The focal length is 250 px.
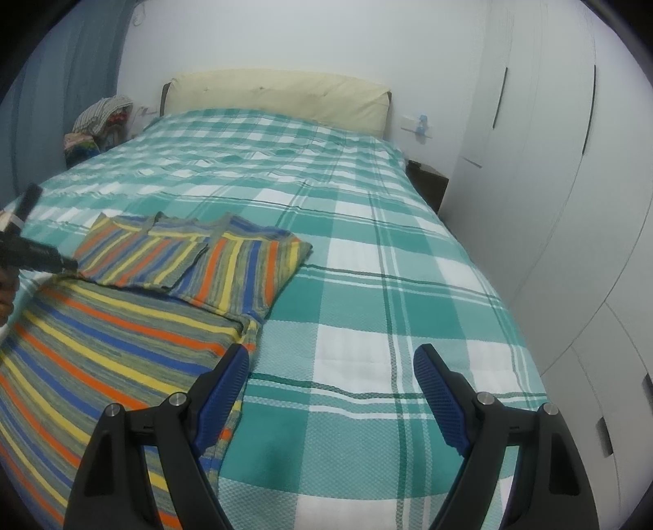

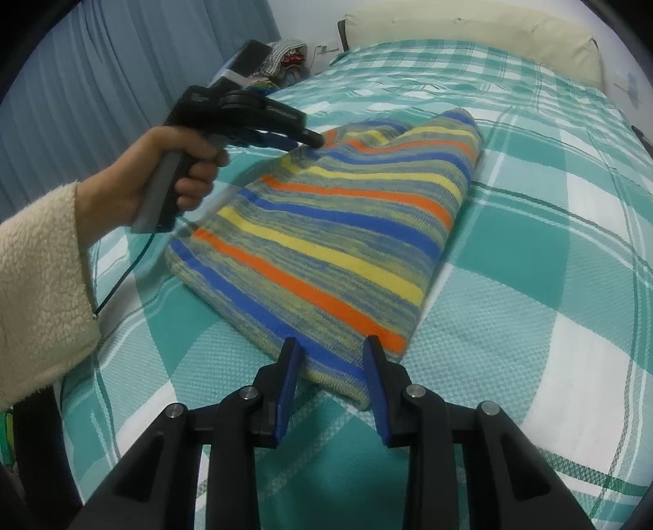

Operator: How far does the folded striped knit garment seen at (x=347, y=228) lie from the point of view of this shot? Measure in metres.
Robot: The folded striped knit garment seen at (x=347, y=228) lies at roughly 0.151 meters from the camera.
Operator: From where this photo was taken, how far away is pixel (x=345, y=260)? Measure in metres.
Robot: From the viewpoint of this photo, pixel (x=345, y=260) is 0.137 meters away.
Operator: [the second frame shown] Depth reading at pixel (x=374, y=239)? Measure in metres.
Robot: From where the picture was taken, pixel (x=374, y=239) is about 0.138 meters away.
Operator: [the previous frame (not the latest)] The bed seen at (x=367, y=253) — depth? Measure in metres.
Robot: Measured from the camera, the bed seen at (x=367, y=253) is 0.370 meters away.
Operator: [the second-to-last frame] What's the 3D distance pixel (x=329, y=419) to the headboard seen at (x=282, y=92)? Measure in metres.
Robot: The direct distance between pixel (x=329, y=419) and the headboard seen at (x=282, y=92) works out to 1.637 meters.
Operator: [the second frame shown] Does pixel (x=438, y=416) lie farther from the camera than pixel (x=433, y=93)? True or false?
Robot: False
